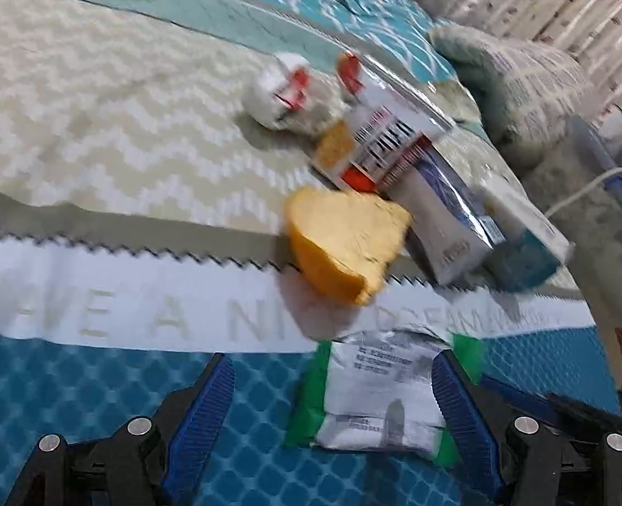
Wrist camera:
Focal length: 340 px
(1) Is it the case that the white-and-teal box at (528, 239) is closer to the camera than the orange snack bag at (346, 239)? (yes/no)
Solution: No
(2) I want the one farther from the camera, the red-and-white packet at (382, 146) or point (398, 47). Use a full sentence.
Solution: Between the red-and-white packet at (382, 146) and point (398, 47), the one lying at greater depth is point (398, 47).
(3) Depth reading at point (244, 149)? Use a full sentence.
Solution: Point (244, 149) has a depth from the camera of 21.5 centimetres.
